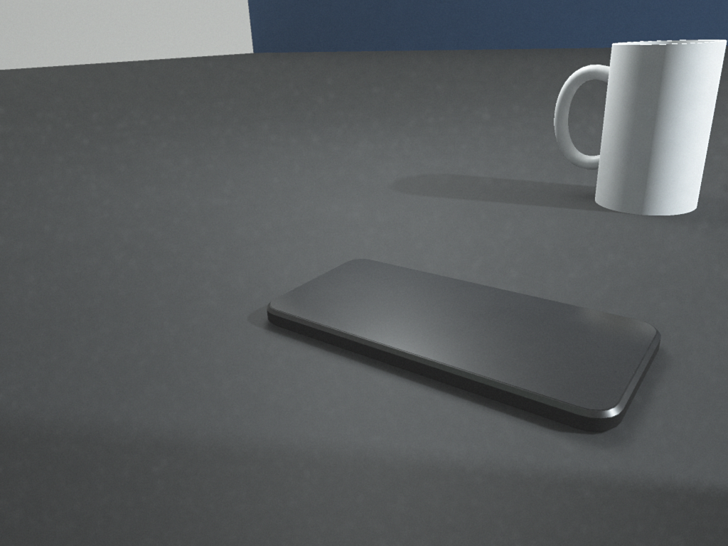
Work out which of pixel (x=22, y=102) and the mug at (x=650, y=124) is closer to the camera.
The mug at (x=650, y=124).
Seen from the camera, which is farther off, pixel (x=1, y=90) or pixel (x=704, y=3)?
Pixel (x=704, y=3).
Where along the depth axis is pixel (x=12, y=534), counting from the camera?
15.8cm.
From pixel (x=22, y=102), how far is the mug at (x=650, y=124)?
149.9cm.
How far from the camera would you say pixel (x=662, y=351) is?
23.1cm.
